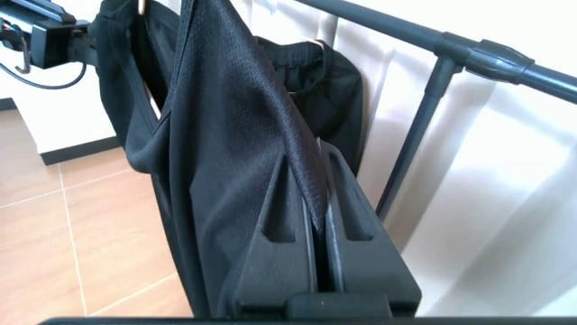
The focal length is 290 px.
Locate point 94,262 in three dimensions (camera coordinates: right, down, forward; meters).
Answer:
(-0.815, 0.419, 1.216)

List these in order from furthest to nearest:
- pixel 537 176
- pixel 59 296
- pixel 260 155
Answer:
1. pixel 59 296
2. pixel 537 176
3. pixel 260 155

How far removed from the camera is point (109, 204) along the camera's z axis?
4.820ft

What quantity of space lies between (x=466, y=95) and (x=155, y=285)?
1251 mm

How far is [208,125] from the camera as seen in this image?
0.148 m

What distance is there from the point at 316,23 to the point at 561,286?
0.688 meters

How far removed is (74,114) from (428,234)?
1.794m

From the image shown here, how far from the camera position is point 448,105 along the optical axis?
551 mm

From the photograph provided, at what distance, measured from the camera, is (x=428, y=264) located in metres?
0.717

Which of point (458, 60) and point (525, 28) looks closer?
point (458, 60)

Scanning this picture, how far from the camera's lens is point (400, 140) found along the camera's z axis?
25.62 inches

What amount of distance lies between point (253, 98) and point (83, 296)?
1.357 meters

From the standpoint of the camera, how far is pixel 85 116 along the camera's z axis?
5.259ft

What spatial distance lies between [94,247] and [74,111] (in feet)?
2.560

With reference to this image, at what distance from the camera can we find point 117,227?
4.501ft

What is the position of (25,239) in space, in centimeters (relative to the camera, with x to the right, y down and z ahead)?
(-113.8, 33.3, 124.7)

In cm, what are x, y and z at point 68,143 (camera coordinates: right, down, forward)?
(-123.5, -11.5, 162.8)

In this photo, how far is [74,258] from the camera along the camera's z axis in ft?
3.979

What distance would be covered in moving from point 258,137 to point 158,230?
144.8 cm

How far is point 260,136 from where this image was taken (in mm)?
124

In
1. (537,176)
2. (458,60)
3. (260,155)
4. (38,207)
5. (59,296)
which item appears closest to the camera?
(260,155)

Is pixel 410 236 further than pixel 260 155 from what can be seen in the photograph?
Yes
